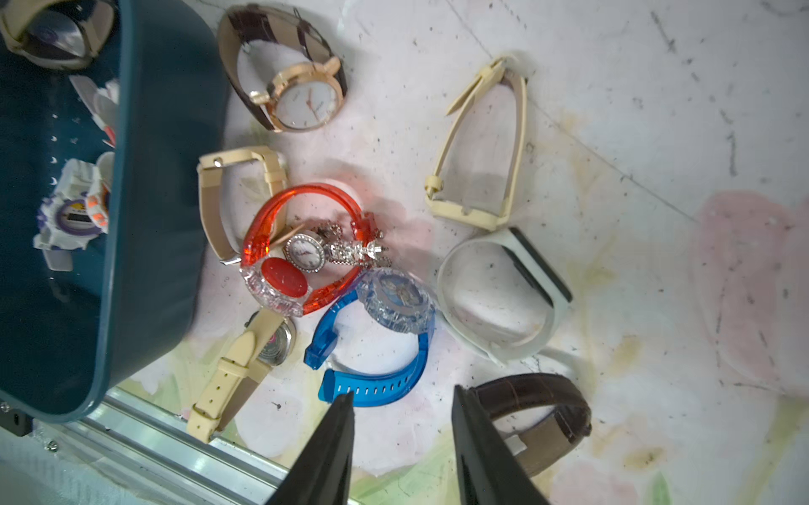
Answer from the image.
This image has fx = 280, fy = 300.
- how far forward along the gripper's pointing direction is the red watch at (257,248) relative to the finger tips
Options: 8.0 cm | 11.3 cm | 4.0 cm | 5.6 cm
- 8.0 cm
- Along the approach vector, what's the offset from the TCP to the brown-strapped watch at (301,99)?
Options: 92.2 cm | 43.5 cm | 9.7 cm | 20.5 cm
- 9.7 cm
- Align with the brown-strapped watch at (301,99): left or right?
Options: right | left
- left
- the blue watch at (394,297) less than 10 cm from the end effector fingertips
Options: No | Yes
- Yes
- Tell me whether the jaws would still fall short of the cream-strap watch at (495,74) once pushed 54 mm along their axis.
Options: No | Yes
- Yes
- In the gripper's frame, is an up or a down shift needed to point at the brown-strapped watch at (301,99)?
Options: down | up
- up
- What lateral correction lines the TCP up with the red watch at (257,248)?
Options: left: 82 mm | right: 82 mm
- left: 82 mm
